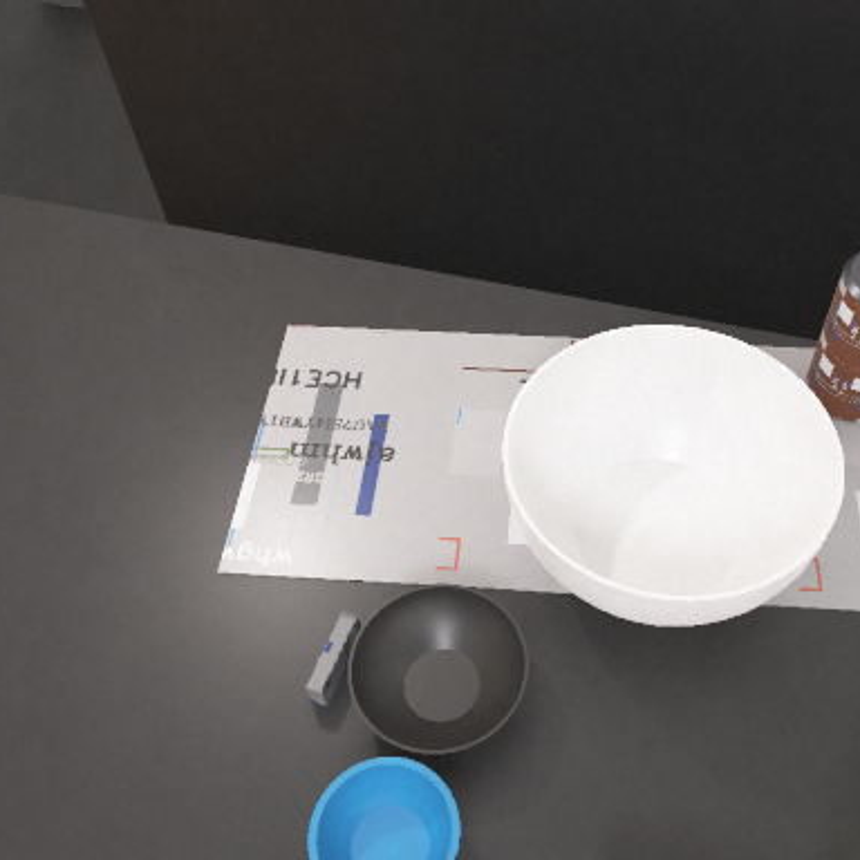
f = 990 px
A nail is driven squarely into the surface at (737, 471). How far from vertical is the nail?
Roughly 44 deg

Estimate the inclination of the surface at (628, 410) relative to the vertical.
Roughly 36 deg

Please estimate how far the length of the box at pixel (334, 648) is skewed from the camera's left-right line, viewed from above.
Roughly 69 deg

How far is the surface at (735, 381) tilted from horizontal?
Roughly 77 deg

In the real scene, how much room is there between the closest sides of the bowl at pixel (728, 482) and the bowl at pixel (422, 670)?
Roughly 0.04 metres

